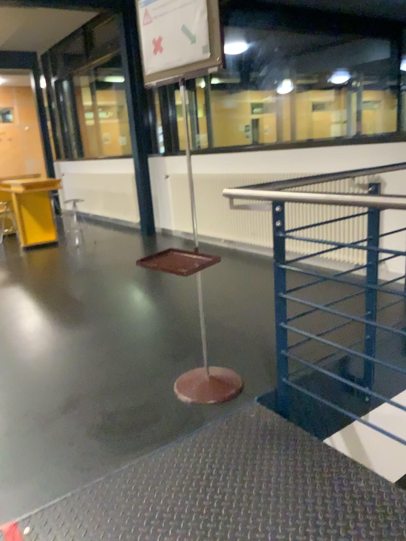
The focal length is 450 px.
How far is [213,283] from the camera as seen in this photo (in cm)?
389

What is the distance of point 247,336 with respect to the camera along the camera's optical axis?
2.86 m

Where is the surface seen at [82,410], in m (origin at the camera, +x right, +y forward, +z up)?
(-0.57, 2.17, -0.70)

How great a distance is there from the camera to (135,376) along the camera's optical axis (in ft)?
8.08

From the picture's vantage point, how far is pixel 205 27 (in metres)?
1.72

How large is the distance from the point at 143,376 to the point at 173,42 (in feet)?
5.40

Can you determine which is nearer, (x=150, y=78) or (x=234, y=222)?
(x=150, y=78)

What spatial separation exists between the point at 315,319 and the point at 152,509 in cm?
146

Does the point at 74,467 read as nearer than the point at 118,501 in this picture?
No

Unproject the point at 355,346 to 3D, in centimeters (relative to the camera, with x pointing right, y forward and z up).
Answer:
(79, 234, -42)

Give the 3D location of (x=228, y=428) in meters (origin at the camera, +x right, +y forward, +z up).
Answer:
(0.11, 1.95, -0.71)

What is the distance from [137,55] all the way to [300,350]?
1.71 metres

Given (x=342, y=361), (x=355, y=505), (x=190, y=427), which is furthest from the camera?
(x=342, y=361)

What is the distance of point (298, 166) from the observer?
4.26 meters

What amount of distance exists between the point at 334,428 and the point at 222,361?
68 centimetres

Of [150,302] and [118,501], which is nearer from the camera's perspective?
[118,501]

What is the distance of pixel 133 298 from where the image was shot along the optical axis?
379cm

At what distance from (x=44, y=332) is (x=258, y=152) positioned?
9.17ft

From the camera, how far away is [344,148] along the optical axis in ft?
12.5

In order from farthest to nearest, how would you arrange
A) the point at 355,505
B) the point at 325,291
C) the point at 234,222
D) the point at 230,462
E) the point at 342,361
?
the point at 234,222 → the point at 325,291 → the point at 342,361 → the point at 230,462 → the point at 355,505

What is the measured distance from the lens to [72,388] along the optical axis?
2373 millimetres

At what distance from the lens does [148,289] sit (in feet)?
13.0

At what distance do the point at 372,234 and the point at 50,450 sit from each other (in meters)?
1.57
